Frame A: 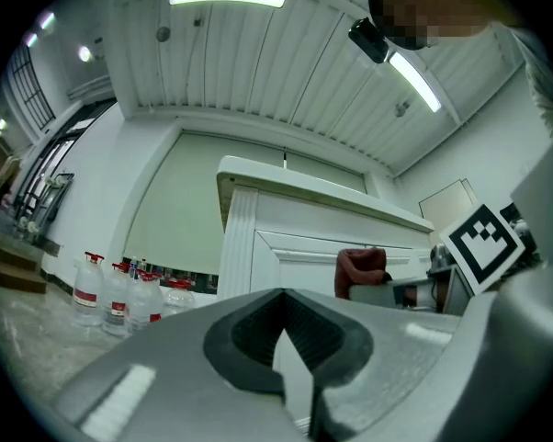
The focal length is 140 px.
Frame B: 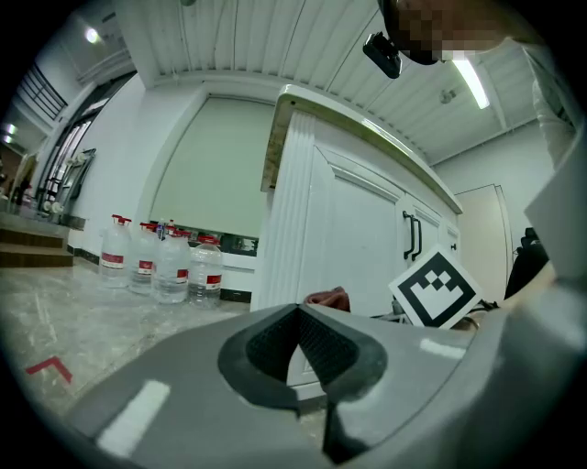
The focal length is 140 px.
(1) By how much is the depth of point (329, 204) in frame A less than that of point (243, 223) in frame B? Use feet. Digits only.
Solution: 3.3
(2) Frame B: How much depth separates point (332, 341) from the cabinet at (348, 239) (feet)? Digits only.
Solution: 0.6
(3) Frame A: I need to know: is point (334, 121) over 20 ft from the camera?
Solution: Nope.
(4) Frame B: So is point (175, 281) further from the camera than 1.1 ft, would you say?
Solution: Yep.
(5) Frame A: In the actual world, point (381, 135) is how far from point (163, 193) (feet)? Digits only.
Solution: 11.6
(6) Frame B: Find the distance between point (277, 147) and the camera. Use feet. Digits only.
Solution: 1.2
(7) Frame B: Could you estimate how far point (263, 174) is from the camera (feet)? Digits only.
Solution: 1.7
